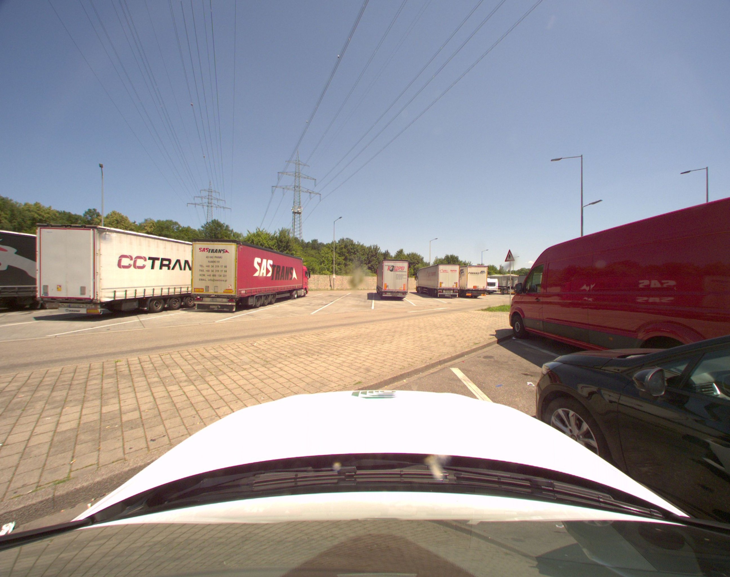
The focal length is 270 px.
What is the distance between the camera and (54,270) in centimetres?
1146

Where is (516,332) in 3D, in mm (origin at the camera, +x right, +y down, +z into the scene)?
(4402, 1337, 8194)

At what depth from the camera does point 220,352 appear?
19.2 feet

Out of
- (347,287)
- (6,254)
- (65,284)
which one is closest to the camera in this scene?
(65,284)

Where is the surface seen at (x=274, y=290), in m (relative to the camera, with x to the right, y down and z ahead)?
(-7.23, 0.24, 20.61)

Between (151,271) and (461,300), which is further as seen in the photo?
(461,300)

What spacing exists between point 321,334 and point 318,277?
40.0m

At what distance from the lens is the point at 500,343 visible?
7368 millimetres

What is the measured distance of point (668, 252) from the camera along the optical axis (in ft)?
12.2

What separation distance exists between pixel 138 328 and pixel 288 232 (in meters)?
39.1

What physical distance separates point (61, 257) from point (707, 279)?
740 inches

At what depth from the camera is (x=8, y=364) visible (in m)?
5.43

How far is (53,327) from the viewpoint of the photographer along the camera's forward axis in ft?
33.8

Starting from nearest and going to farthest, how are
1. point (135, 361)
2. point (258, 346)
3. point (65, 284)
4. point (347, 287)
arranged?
point (135, 361), point (258, 346), point (65, 284), point (347, 287)

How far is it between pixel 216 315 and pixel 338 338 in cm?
1005

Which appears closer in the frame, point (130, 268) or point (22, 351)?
point (22, 351)

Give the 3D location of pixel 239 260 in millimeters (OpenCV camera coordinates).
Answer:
(-7332, -1471, 15285)

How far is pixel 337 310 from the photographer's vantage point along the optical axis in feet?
58.1

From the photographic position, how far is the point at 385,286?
87.8ft

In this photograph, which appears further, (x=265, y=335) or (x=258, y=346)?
(x=265, y=335)

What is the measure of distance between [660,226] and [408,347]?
15.4 ft

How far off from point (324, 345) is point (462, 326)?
5263 mm

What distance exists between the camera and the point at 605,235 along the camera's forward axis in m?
4.88
